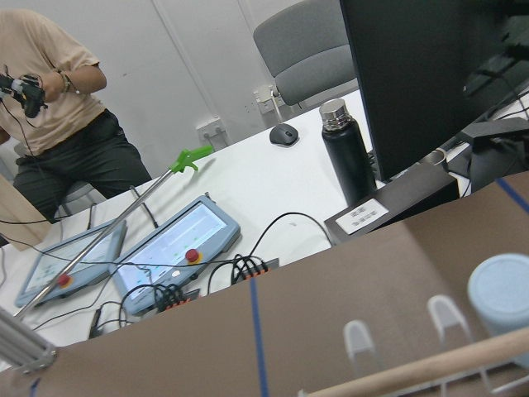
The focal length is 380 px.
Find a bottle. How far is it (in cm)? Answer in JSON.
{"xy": [342, 138], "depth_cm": 68.1}
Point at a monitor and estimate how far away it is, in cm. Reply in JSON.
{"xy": [438, 64], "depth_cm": 54.2}
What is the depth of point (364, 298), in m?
0.501
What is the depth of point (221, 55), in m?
2.249
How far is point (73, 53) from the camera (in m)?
1.437
